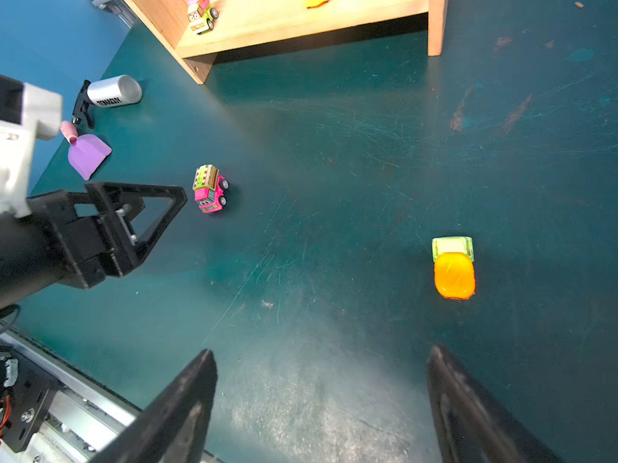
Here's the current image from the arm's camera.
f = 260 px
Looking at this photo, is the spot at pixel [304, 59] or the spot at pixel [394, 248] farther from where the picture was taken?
the spot at pixel [304, 59]
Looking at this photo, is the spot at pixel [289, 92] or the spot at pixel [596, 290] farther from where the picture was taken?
the spot at pixel [289, 92]
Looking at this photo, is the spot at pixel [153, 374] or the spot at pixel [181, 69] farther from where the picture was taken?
the spot at pixel [181, 69]
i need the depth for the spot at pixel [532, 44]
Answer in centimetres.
25.0 centimeters
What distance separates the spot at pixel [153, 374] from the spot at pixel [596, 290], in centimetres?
40.2 centimeters
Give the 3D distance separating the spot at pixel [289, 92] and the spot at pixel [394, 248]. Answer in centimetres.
26.0 centimeters
